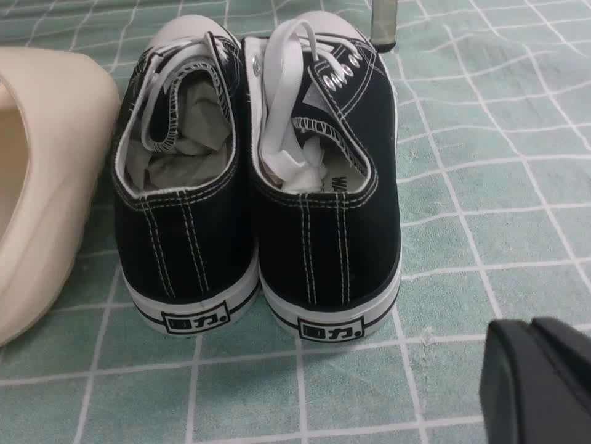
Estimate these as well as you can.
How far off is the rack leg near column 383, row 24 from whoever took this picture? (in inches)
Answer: around 17.9 in
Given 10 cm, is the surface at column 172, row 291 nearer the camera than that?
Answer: no
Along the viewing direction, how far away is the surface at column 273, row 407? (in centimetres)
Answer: around 24.3 cm
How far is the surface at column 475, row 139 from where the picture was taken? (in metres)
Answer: around 0.367 m
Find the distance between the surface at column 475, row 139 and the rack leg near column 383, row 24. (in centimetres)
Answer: around 14.6 cm
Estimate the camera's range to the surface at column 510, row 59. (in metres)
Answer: around 0.434 m
